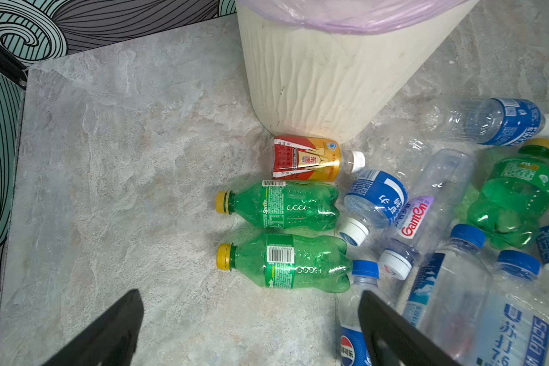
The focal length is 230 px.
In this image, the yellow-capped green bottle at pixel (515,212) sits on the gripper's right.
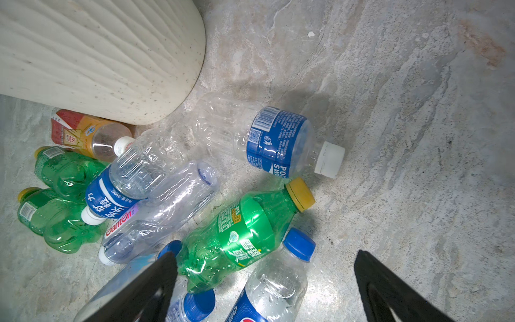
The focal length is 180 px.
In this image, the green floor bottle at pixel (49,213) sits on the gripper's left.
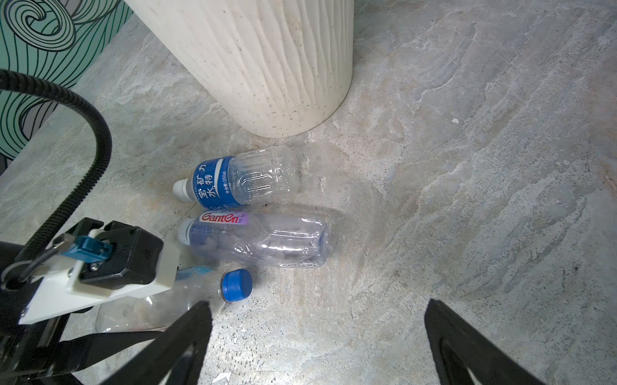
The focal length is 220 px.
In this image, the blue label at pixel (210,183) sits on the gripper's left.
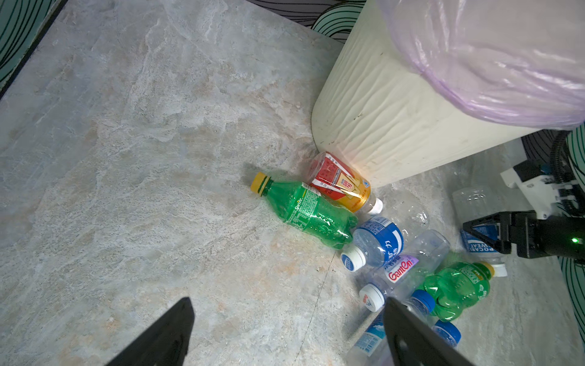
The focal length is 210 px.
In this image, the green bottle at pixel (299,205) sits on the gripper's right.
